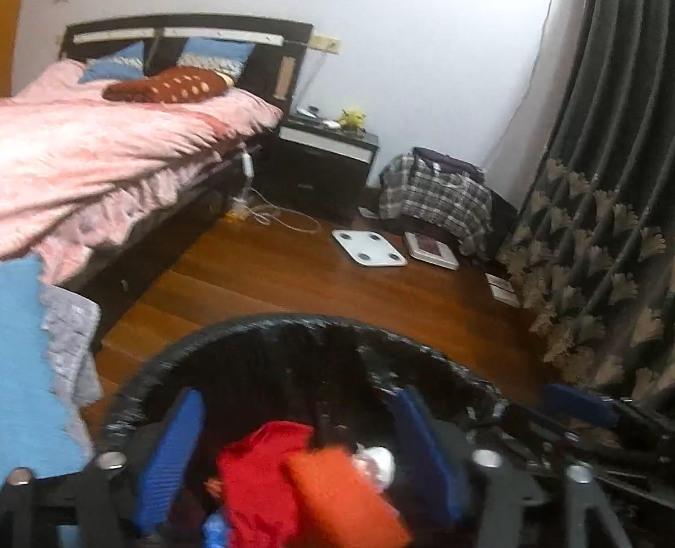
- Distance of point <329, 537> from the lens? Tell me briefly.
- Close to 219 mm.
- Distance of point <103, 317> from the lens? Tell me briefly.
- Close to 745 mm.
- Distance of point <423, 265> from the lens? Tell me briefly.
- Close to 1694 mm.
